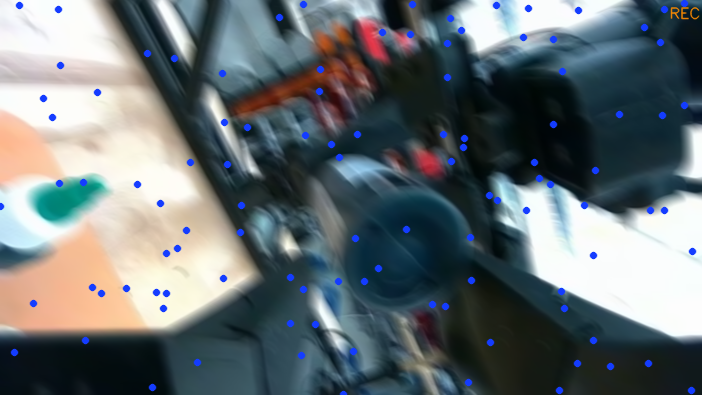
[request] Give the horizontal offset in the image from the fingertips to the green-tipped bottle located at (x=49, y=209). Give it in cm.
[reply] left 12.7 cm
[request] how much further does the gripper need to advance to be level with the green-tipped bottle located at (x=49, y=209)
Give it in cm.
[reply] 2.9 cm
